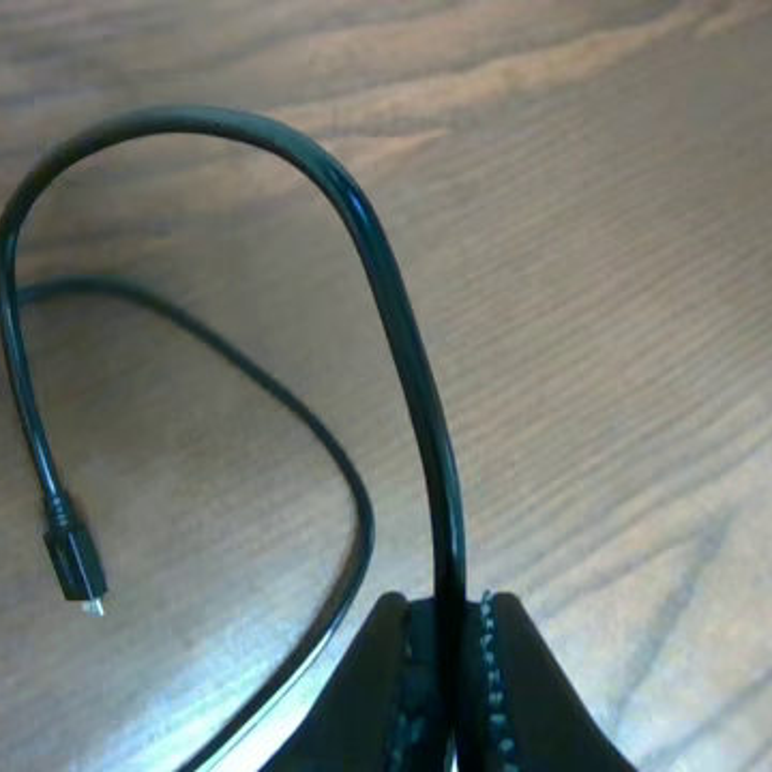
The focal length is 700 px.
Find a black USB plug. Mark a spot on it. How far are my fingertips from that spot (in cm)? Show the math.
Where the fingertips would meet: at (444, 633), depth ≈ 9.5 cm
Black USB plug: at (71, 547), depth ≈ 19.3 cm
Ahead = object depth − fingertip depth = 19.3 − 9.5 = 9.8 cm
Right of the fingertips ≈ -10.5 cm
Down from the fingertips ≈ 1.1 cm
Total distance = √(ahead² + right² + down²) = √(9.8² + (-10.5)² + 1.1²) = 14.4 cm
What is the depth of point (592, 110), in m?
0.29
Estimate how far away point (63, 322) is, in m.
0.20
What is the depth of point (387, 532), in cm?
22.7
